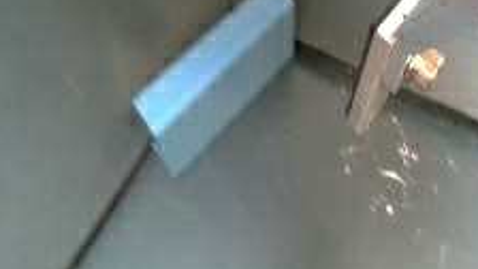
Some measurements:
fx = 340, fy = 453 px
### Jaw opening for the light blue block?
The light blue block: about 45 millimetres.

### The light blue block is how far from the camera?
It's 173 millimetres away.

